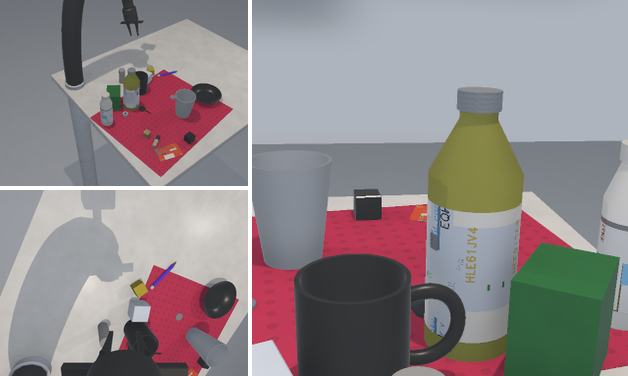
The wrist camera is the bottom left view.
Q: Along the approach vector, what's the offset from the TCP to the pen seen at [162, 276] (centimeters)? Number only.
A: 20.5
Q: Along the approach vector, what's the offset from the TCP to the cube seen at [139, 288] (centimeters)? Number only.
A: 16.7
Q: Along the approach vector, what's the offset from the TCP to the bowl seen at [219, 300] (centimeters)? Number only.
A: 27.3
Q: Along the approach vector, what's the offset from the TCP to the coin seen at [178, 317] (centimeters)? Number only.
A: 23.9
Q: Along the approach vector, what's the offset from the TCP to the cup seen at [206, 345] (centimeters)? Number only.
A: 17.5
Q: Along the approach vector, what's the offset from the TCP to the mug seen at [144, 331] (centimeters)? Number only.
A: 13.7
